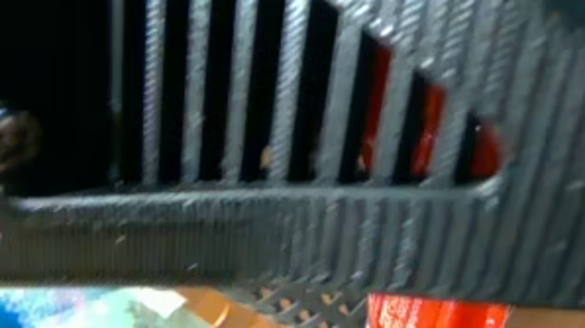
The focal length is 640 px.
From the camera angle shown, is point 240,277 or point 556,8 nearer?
point 556,8

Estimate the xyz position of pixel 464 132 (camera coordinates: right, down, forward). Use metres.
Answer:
(0.012, -0.002, 0.044)

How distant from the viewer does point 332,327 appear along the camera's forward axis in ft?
1.740

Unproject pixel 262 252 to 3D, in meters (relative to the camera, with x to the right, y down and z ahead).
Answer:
(-0.002, 0.008, 0.058)

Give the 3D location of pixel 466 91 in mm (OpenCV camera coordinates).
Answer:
(12, -5, 42)

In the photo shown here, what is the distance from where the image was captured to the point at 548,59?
0.039 m

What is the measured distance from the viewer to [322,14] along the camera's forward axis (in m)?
0.048

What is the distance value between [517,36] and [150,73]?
3.5 centimetres

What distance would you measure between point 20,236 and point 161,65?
0.023 m

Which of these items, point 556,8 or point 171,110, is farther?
point 171,110

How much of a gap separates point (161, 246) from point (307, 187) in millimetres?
17

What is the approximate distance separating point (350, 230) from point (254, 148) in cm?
1.1

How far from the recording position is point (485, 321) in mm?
69

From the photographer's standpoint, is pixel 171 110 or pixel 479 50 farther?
pixel 171 110

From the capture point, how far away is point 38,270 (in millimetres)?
69

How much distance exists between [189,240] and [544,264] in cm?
3.2

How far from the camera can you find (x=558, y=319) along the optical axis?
1.761 ft

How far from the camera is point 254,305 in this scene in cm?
54.1

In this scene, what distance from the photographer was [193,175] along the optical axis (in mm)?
59

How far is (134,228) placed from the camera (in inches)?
2.49
